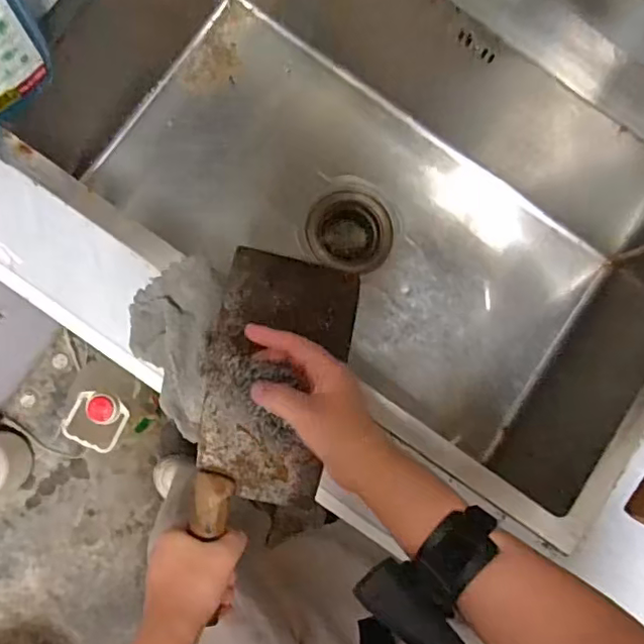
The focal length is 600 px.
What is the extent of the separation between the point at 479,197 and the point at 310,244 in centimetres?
23.9

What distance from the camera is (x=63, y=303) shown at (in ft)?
1.692

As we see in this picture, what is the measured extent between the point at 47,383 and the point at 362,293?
2.551ft

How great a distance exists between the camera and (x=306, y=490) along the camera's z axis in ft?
1.683

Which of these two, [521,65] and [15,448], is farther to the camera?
[15,448]

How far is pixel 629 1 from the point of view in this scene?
0.627 meters

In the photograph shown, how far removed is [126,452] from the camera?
118.4 cm

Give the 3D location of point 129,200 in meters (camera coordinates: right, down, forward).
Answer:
(-0.253, -0.157, 0.775)

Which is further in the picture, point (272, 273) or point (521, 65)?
point (521, 65)

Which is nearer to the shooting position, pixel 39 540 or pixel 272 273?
pixel 272 273

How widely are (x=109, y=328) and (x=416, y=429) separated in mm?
288

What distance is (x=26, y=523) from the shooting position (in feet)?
3.788

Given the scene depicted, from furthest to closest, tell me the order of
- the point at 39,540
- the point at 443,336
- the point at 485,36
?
the point at 39,540
the point at 443,336
the point at 485,36

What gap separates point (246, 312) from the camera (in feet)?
1.698

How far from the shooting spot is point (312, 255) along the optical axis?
2.452 feet

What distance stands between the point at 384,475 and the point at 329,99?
21.18 inches

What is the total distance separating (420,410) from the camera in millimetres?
718

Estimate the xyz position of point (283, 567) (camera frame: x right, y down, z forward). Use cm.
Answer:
(-6.5, 40.1, 94.1)

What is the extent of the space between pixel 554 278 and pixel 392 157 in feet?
0.855

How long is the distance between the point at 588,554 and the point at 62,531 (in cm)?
102.1

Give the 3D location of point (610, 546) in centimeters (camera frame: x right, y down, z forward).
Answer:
(26.0, 20.6, 54.4)

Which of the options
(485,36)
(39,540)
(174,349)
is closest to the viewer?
(174,349)

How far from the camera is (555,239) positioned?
30.78 inches
